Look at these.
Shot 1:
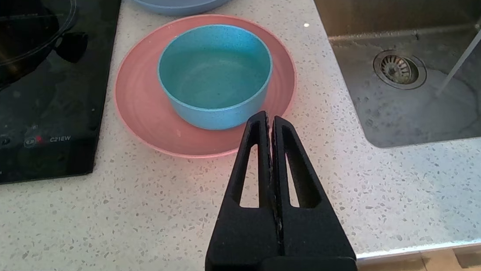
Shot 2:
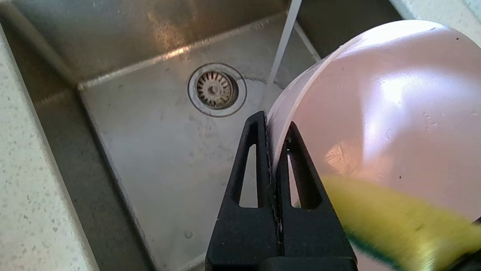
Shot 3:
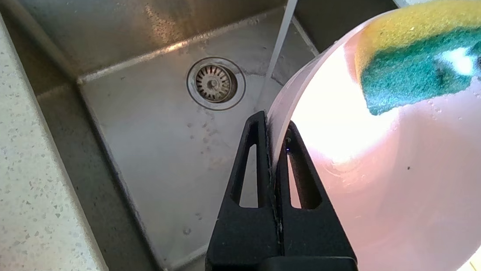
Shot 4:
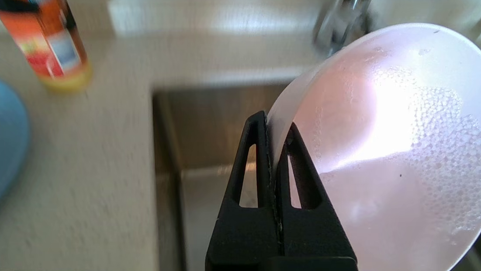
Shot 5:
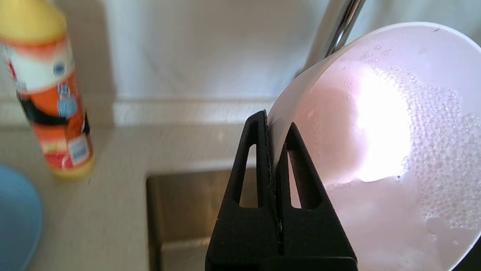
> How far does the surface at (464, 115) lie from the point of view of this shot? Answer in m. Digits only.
0.145
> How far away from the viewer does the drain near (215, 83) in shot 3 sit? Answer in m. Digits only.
0.562
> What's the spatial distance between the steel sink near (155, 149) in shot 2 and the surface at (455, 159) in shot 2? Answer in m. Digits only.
0.438
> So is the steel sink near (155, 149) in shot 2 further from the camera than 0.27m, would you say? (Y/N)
Y.
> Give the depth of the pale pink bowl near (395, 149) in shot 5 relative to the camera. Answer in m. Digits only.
0.168
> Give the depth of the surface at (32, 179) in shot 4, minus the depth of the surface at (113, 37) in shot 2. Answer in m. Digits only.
-0.182
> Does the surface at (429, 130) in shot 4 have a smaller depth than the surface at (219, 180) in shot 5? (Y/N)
Y.
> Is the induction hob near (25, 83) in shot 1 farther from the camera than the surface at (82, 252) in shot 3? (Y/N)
Y.
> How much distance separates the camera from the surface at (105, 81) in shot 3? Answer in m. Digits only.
0.506
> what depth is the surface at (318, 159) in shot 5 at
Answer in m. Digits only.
0.167
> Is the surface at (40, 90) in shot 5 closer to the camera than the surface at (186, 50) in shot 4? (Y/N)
Y.
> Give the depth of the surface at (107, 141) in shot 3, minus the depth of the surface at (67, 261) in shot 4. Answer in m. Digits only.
0.278
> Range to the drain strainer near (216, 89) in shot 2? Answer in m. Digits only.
0.563
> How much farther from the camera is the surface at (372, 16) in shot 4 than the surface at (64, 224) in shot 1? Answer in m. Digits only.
0.145
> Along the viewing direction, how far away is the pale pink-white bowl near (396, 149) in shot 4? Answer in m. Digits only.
0.166
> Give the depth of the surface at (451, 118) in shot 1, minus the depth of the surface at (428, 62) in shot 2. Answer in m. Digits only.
0.404
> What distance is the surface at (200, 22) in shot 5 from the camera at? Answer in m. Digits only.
0.348
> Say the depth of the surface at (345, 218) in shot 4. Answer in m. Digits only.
0.165
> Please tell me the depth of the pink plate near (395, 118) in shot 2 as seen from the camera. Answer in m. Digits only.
0.166
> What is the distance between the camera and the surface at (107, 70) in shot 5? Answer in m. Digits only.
0.353
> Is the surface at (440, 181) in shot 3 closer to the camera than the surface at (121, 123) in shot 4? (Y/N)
Y.
